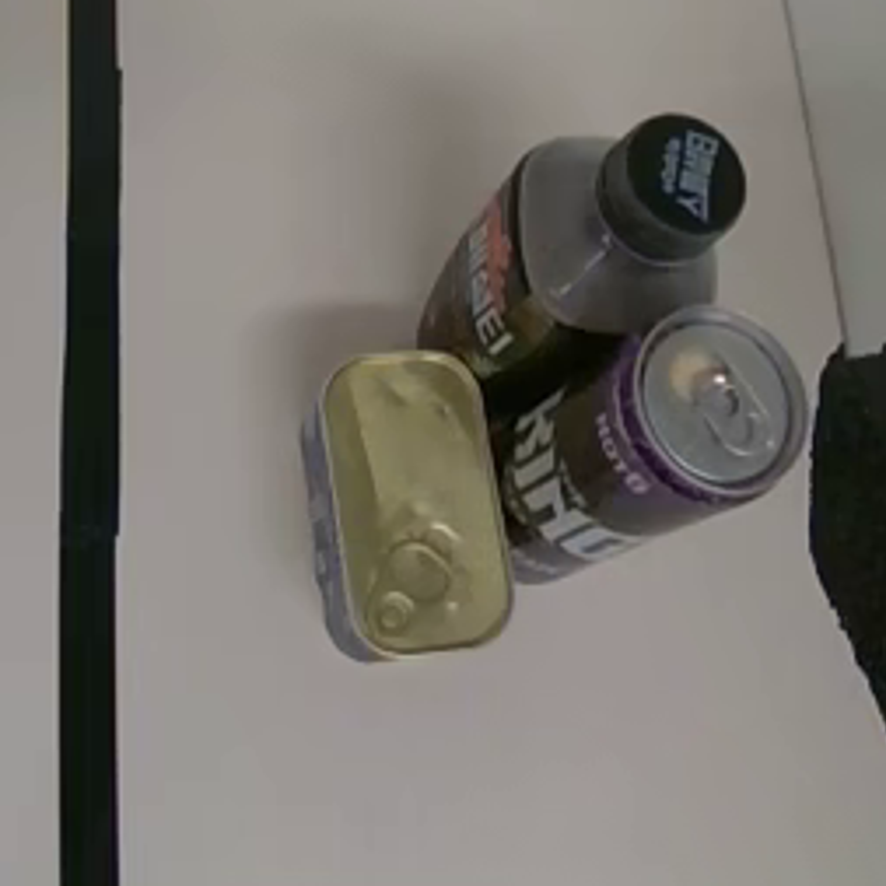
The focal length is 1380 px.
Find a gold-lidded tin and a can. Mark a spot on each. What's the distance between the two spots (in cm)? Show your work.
Gold-lidded tin: pixel (400, 492), depth ~ 45.2 cm
Can: pixel (691, 425), depth ~ 37.7 cm
Gap across the image ~ 8.7 cm
Depth gap = 45.2 - 37.7 = 7.5 cm
Total distance = sqrt(gap across the image**2 + depth gap**2) = sqrt(8.7**2 + 7.5**2) = 11.5 cm
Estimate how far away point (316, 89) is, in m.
0.548
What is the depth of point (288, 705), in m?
0.463
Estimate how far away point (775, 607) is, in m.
0.533
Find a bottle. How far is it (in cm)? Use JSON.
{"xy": [597, 239], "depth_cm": 40.4}
